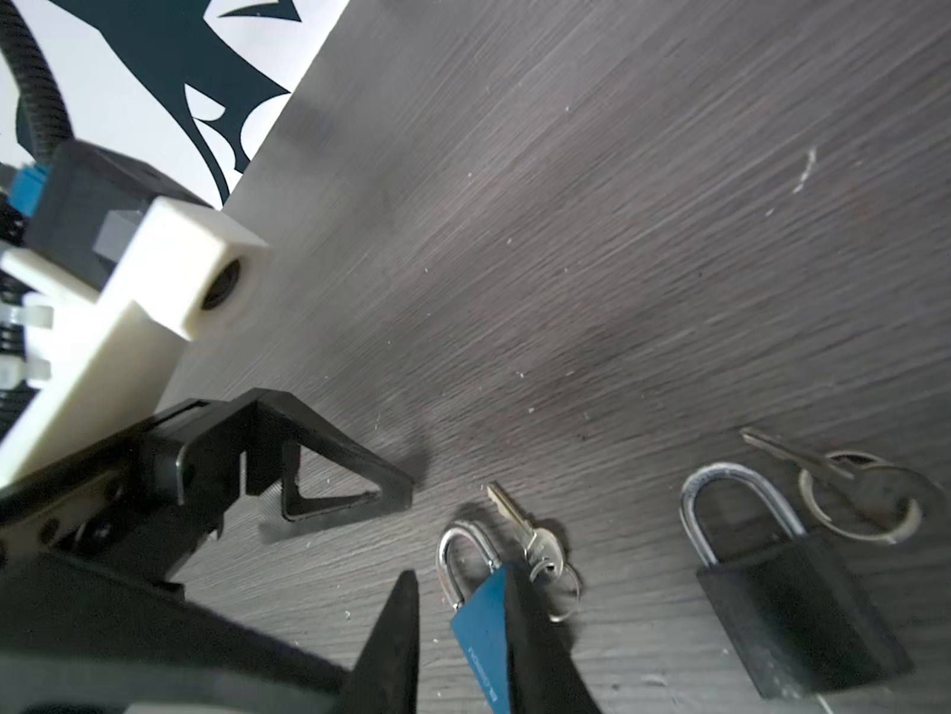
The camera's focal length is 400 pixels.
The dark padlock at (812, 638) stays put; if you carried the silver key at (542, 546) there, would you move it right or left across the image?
right
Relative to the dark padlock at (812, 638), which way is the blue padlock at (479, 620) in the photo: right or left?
left
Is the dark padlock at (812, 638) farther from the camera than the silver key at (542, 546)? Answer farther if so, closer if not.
closer
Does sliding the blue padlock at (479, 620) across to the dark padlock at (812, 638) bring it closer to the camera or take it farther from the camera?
closer
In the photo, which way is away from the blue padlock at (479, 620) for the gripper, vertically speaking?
up
